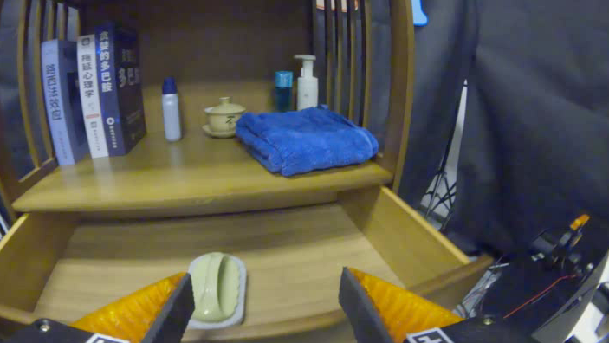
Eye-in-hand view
how about the small white bottle at (x=171, y=109), is it farther than 1000 mm from the camera
(yes/no)
Answer: No.
So how far is the folded blue towel at (x=306, y=141) from point (x=405, y=102)?
Answer: 147 mm.
Along the viewing direction, how far away is the folded blue towel at (x=306, y=141)?
Answer: 373 mm.
How far does the camera sit from the countertop at (x=174, y=180)?
Answer: 343 mm.
is point (x=316, y=56) nearer to camera compared to the saucer at (x=223, y=134)
(yes/no)
Answer: No.
How much farther away does point (x=383, y=97) sit than the pump bottle at (x=306, y=81)?
Answer: 206 mm.
